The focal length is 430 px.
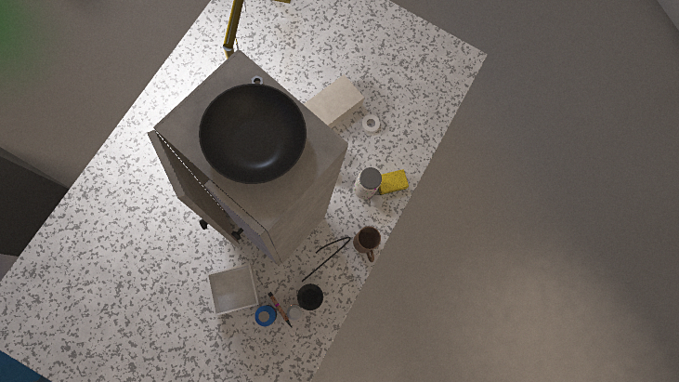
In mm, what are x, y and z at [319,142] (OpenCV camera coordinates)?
(-34, -85, 771)

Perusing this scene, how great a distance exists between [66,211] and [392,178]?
42.46 inches

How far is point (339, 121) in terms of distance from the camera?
1.542 m

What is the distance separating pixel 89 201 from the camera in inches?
55.39

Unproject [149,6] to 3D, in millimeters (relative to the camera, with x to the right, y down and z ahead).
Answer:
(-1007, -972, 2308)

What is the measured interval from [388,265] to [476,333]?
52.6 cm

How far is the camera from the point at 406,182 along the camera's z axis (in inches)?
58.48

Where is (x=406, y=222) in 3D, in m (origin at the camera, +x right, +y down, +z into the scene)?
(0.333, 0.158, 2.156)

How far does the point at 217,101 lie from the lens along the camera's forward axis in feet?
2.401

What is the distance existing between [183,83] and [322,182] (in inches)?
37.04

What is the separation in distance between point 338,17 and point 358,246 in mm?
879

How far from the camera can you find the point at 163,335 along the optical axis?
1.329 m

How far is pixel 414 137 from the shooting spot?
5.148ft

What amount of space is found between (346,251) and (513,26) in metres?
1.806

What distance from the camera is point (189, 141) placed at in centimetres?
74.9

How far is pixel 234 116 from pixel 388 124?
0.897 metres

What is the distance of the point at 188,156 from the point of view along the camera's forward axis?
74.3 cm

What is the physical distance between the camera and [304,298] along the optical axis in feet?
4.568
